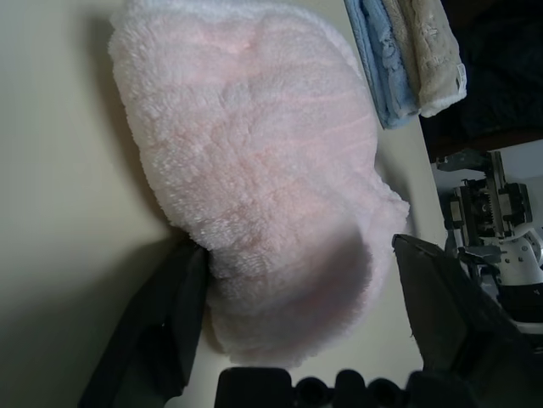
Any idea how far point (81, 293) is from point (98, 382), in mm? 38 millimetres
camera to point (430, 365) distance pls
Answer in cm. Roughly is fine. 9 centimetres
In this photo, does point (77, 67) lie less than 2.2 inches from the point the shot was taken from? no
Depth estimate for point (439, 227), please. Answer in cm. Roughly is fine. 65 centimetres
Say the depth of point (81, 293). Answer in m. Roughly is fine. 0.09 metres
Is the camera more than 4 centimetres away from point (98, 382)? yes
